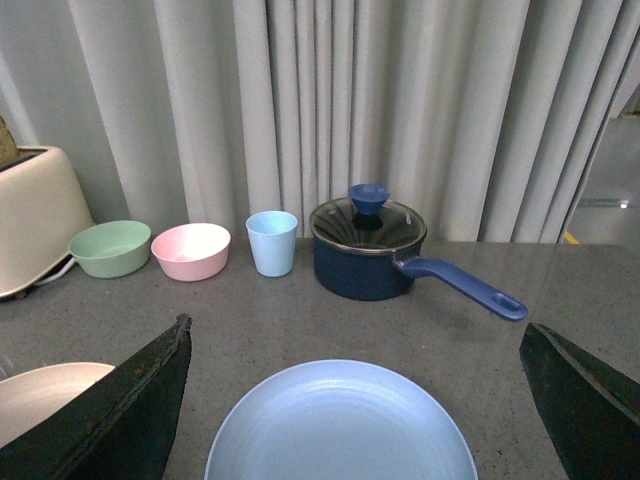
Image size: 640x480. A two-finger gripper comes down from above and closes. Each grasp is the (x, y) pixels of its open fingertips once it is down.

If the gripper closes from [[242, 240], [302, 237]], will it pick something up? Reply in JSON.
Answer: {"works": true}

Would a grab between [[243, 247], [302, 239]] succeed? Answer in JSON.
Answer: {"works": true}

